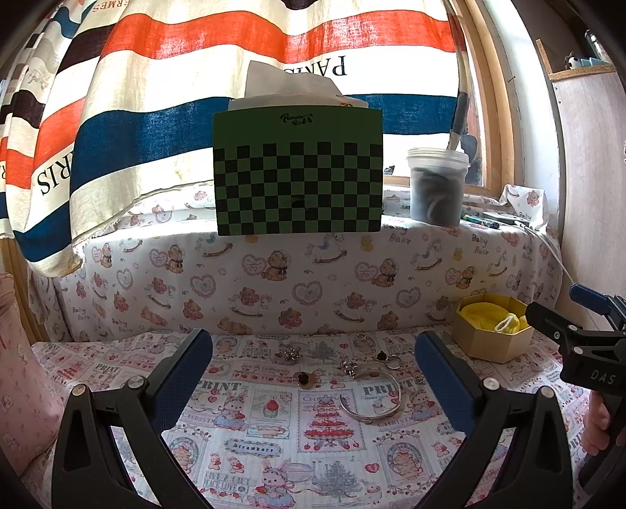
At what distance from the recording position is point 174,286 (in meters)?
0.283

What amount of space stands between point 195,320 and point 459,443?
1.109 ft

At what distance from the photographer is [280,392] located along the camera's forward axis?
0.210m

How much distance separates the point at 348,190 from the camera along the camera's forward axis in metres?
0.233

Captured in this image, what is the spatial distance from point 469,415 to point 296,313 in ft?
0.850

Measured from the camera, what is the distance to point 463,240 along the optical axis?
0.899 feet

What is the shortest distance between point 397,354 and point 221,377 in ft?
0.668

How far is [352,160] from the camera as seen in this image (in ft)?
0.728

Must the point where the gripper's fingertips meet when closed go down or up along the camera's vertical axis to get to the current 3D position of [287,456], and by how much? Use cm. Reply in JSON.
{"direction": "down", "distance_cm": 11.5}

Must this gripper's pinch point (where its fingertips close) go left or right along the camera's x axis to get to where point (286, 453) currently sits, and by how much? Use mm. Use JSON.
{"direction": "left", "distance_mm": 20}

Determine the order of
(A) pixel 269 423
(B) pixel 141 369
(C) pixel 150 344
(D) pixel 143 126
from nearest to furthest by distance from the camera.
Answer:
(A) pixel 269 423
(D) pixel 143 126
(B) pixel 141 369
(C) pixel 150 344

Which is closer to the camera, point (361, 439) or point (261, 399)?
point (361, 439)

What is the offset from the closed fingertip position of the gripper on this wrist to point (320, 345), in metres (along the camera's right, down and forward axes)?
(0.012, 0.069, 0.156)

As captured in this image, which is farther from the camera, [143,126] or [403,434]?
[143,126]

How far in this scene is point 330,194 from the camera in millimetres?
234

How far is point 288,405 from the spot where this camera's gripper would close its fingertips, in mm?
120

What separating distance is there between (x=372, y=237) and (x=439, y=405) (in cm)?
19.9

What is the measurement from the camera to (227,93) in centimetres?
23.0

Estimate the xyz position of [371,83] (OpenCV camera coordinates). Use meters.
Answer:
(0.086, -0.254, 0.267)

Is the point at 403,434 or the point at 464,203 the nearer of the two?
the point at 403,434

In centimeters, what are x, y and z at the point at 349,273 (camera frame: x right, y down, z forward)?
(4.5, 1.4, 28.7)

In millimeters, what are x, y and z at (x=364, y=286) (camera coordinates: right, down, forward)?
(66, 31, 293)

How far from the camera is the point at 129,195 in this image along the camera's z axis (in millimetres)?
198

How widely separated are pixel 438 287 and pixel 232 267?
272mm

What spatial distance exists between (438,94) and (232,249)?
1.152 ft

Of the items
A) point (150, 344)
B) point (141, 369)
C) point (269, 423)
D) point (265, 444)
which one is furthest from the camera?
point (150, 344)

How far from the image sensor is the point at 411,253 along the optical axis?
28.2 cm
